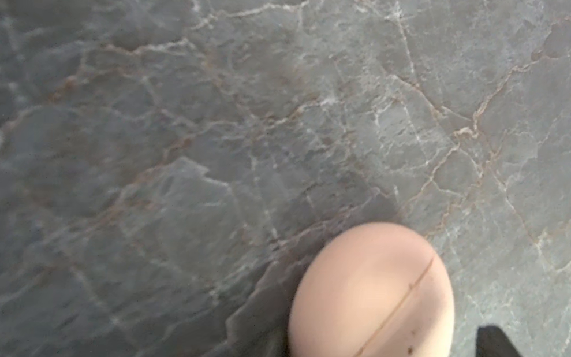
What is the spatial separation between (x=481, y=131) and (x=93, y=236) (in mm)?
128

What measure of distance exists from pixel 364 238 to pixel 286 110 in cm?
3.7

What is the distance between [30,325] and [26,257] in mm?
12

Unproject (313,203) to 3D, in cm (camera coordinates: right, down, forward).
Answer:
(0.8, 0.6, 11.0)

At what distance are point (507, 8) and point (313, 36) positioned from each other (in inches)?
3.95

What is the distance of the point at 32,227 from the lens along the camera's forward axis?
0.280 ft

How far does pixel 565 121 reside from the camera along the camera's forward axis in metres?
0.170

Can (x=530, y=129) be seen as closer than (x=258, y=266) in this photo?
No

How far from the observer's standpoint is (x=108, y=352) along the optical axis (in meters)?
0.092

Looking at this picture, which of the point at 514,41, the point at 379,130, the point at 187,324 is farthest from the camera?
the point at 514,41

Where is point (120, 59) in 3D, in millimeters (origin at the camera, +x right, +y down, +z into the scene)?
(-33, -24, 89)

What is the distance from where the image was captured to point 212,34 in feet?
0.316

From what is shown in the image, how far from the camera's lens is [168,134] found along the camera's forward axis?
0.094 metres

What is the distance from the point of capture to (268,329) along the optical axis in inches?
4.19

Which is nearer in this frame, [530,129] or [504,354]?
[504,354]

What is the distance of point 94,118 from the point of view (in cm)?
8.8

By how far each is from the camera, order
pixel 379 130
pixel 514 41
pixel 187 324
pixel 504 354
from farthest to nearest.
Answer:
pixel 514 41, pixel 379 130, pixel 187 324, pixel 504 354

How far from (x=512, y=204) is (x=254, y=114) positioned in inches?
4.63

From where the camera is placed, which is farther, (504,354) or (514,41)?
(514,41)

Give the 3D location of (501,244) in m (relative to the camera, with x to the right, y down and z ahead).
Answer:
(0.089, 0.026, 0.149)

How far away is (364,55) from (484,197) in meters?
0.075

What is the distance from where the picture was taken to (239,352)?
0.104m

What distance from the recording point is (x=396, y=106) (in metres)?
0.121
